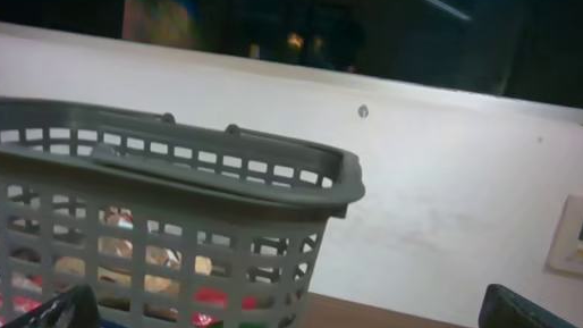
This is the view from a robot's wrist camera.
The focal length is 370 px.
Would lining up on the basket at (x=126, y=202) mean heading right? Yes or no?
No
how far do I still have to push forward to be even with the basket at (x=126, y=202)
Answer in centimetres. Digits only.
13.8
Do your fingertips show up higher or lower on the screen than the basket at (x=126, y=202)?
Lower
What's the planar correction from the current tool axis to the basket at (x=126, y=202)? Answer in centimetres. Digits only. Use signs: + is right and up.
(-11.0, -4.9)
